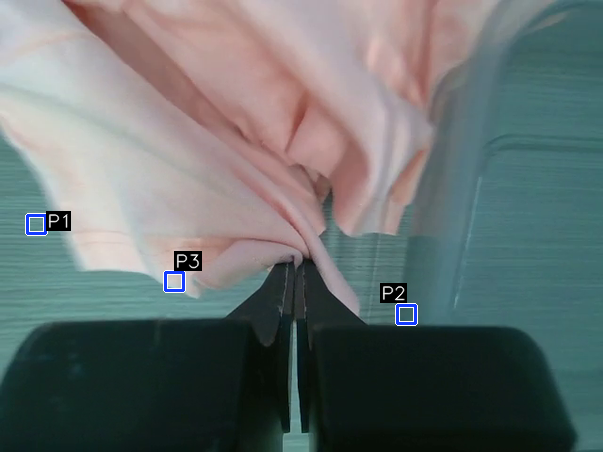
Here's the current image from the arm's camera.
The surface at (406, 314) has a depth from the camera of 0.245 metres.
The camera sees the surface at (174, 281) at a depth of 0.168 metres.
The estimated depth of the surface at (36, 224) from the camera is 0.196 metres.
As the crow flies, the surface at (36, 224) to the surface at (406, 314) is 0.225 metres.
